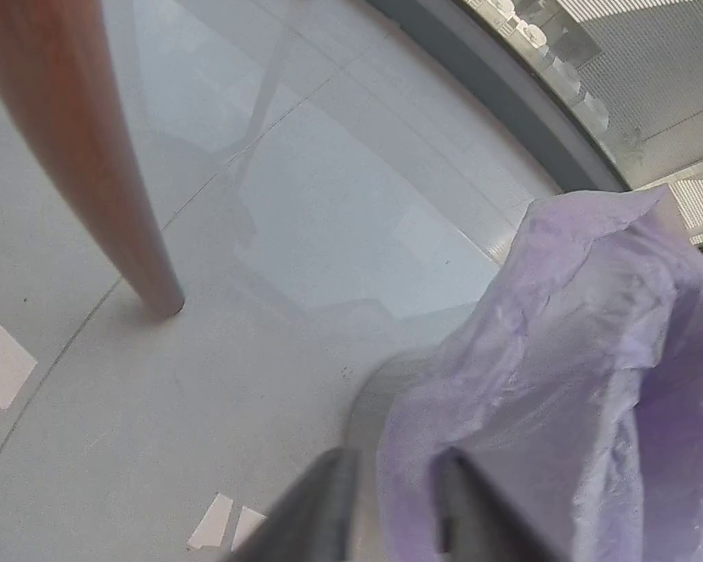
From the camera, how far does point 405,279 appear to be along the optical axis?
0.350m

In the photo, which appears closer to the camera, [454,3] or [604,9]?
[604,9]

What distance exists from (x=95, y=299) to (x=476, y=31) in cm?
55.7

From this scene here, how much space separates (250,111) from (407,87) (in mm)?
204

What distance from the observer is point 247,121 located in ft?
1.049

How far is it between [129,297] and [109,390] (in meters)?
0.072

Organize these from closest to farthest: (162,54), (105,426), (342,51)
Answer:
(105,426) → (162,54) → (342,51)

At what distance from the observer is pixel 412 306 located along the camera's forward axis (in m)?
0.347

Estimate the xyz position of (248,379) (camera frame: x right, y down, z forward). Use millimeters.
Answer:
(-83, 79, 277)

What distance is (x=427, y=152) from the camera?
1.299 feet

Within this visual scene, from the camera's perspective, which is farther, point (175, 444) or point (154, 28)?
point (154, 28)

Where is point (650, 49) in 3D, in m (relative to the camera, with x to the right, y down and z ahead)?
(0.399, -0.316, 0.324)

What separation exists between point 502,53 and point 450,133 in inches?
6.90

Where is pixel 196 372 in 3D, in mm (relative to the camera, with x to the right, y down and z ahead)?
(-121, 71, 263)

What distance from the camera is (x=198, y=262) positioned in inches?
11.02

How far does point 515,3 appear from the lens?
38.8 cm

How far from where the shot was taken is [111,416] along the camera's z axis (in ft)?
0.762

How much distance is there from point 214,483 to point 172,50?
0.400 meters

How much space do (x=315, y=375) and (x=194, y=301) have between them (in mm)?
116

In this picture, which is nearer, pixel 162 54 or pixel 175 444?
pixel 175 444

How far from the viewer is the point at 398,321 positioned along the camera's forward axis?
0.338 meters

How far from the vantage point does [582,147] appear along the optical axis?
0.457m

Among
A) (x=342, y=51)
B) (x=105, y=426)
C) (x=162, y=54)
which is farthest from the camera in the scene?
(x=342, y=51)
